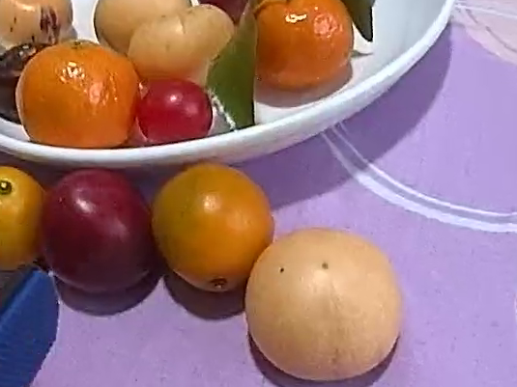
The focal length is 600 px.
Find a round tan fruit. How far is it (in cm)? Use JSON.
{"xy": [325, 303], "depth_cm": 14.7}
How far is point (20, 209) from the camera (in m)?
0.183
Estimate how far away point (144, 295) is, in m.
0.188
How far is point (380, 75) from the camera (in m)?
0.201
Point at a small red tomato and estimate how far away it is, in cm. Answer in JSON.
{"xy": [175, 107], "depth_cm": 21.0}
